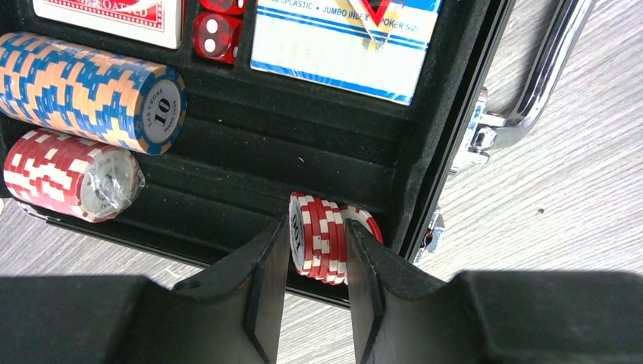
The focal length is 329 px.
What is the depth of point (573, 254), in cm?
16.7
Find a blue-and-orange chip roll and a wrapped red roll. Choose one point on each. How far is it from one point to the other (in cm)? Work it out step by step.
Blue-and-orange chip roll: at (91, 91), depth: about 12.6 cm
Wrapped red roll: at (68, 174), depth: about 14.6 cm
Gap across the image: about 4.0 cm
Depth gap = 14.6 - 12.6 = 2.0 cm
Straight-line distance = sqrt(gap across the image^2 + depth gap^2) = sqrt(4.0^2 + 2.0^2) = 4.5 cm
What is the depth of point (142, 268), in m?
0.225
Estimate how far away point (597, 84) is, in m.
0.136
